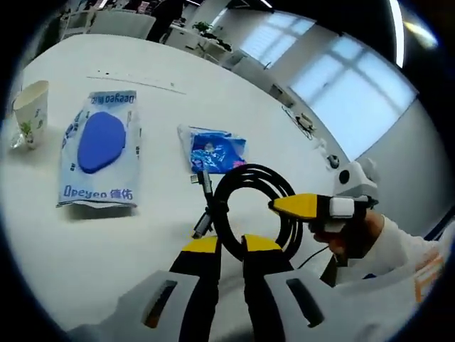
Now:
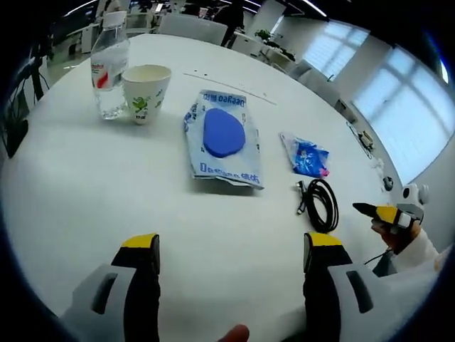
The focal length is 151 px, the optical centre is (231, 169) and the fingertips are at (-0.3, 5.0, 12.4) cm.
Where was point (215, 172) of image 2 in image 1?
[78, 194]
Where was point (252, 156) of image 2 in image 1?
[129, 164]
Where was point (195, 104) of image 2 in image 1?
[80, 112]
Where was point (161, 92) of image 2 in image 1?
[38, 111]
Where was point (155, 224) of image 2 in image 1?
out of view
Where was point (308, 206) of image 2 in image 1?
[211, 216]
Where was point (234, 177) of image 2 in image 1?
[100, 198]
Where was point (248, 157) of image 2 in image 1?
[123, 167]
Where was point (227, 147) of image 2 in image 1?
[99, 158]
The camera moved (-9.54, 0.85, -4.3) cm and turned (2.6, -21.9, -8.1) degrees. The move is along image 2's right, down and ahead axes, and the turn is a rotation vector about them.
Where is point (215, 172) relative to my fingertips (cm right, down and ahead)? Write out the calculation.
Same point in image 1: (78, 194)
Lens distortion: too large to triangulate
Depth by eye: about 18.6 cm
Right of the camera = (x - centre x) * depth / focal length = (215 - 231) * 18.6 / 151 = -2.0 cm
Down from the camera = (y - centre y) * depth / focal length = (172 - 169) * 18.6 / 151 = 0.4 cm
From the fingertips = (right, down, depth) - fingertips = (-2.0, 0.4, 18.6) - (-0.3, 5.0, 12.4) = (-1.7, -4.6, 6.2) cm
Between the fingers? no
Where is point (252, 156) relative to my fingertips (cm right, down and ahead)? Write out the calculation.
Same point in image 1: (129, 164)
Lens distortion: too large to triangulate
Depth by eye: about 24.3 cm
Right of the camera = (x - centre x) * depth / focal length = (252 - 231) * 24.3 / 151 = 3.4 cm
Down from the camera = (y - centre y) * depth / focal length = (156 - 169) * 24.3 / 151 = -2.1 cm
From the fingertips = (right, down, depth) - fingertips = (3.4, -2.1, 24.3) - (-0.3, 5.0, 12.4) = (3.7, -7.1, 11.9) cm
Between the fingers? no
